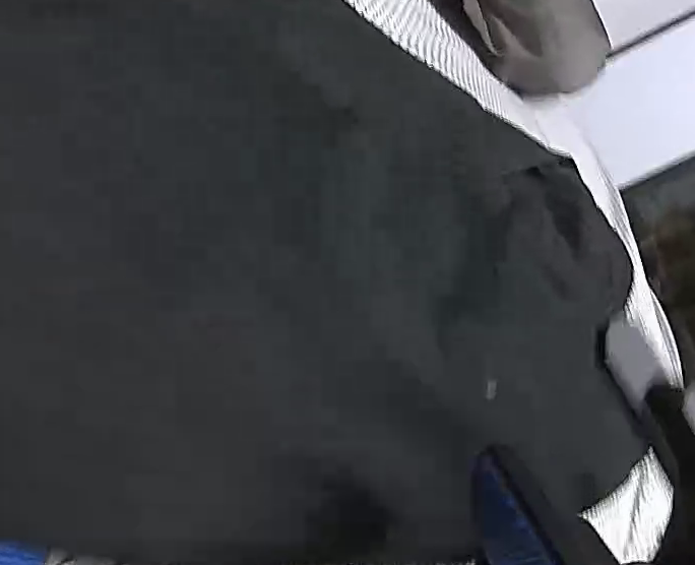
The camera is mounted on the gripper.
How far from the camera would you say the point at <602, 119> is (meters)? Somewhere near 2.034 m.
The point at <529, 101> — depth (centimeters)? I'd say 70.6 cm.
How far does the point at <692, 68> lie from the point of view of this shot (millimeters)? Looks like 1854 mm.
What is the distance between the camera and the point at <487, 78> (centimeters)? Its depth is about 60.7 cm.
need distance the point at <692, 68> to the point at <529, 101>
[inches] It's about 63.0 in.
